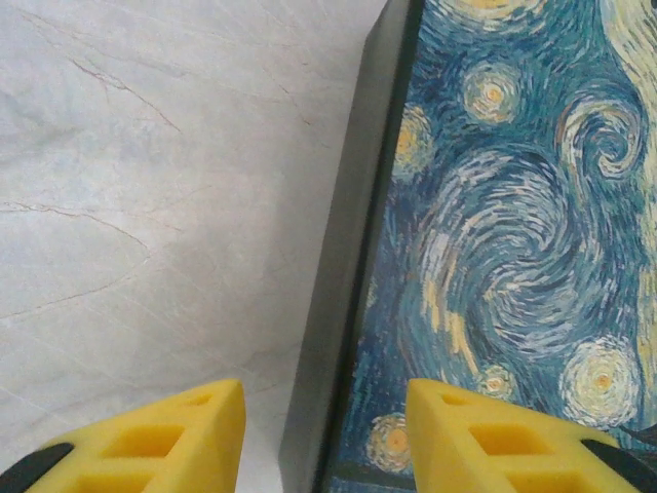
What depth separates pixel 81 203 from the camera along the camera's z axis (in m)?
0.172

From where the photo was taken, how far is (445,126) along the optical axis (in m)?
0.128

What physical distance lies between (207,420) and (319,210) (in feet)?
0.471

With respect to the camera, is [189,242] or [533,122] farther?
[189,242]

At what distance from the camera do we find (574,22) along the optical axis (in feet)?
0.451

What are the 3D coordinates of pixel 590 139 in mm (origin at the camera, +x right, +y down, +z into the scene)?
(93, -38, 139)

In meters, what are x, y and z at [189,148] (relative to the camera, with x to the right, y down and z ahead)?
(-0.061, -0.046, 0.185)

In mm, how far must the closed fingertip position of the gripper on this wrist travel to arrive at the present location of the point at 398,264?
51

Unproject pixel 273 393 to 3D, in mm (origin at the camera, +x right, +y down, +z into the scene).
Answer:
(-24, 71, 196)

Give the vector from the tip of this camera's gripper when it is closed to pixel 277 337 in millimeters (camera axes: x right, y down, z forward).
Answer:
(-23, 8, 104)

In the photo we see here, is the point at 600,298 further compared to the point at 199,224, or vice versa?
the point at 199,224

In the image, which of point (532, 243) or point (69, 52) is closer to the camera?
point (532, 243)

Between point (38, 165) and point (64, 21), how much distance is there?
0.063 meters

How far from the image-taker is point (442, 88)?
0.129 meters

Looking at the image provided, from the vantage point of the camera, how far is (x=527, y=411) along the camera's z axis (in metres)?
0.072

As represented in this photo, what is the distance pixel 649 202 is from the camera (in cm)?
14.3

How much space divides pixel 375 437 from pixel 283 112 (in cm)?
15.0

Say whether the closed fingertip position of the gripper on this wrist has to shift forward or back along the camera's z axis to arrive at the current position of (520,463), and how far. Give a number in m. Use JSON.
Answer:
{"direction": "back", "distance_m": 0.035}

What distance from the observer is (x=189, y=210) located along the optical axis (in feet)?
0.607

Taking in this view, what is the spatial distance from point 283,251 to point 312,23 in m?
0.117

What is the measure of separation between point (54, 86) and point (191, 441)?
17.2 cm

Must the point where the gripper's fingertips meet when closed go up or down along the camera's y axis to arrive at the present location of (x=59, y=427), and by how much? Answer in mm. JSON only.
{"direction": "down", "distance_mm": 41}

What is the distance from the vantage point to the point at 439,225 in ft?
0.418

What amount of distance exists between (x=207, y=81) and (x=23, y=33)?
75 mm

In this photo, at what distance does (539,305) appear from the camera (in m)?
0.135
